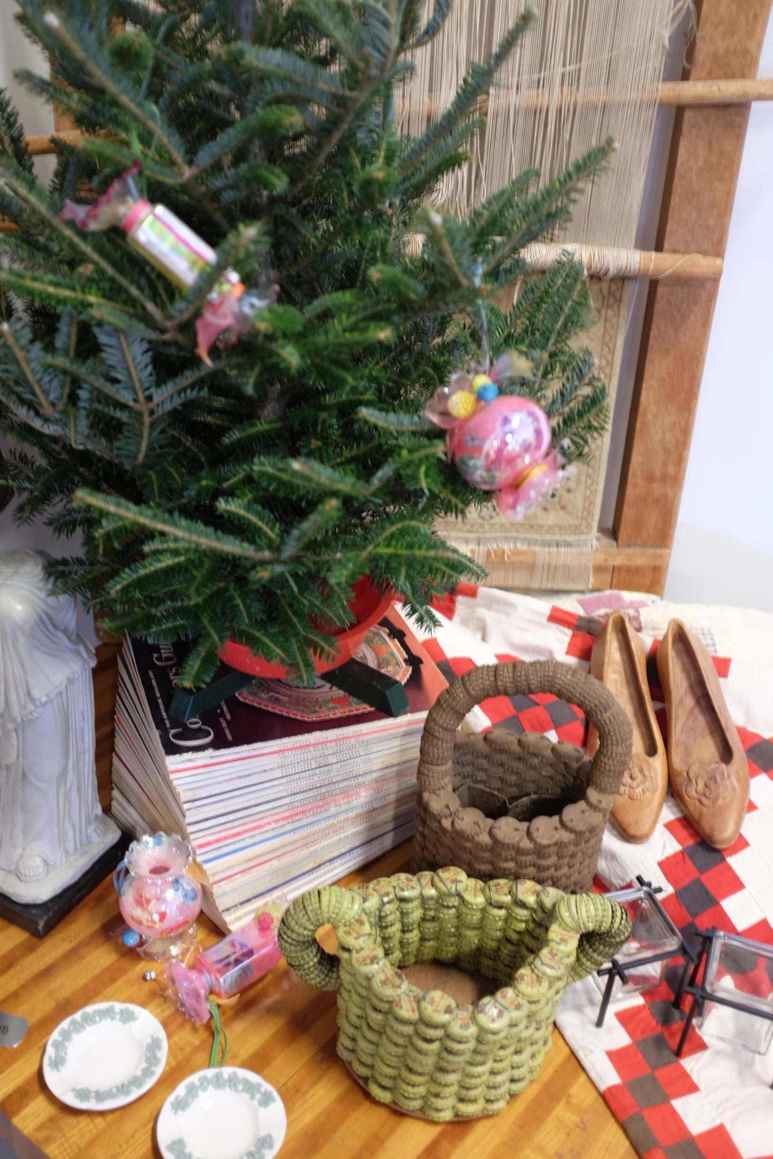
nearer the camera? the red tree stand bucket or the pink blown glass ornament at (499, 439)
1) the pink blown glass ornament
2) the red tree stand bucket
1
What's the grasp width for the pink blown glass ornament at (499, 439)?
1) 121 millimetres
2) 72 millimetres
2
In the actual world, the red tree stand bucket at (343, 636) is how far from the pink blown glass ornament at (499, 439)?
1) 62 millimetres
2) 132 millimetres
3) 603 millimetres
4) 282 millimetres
4
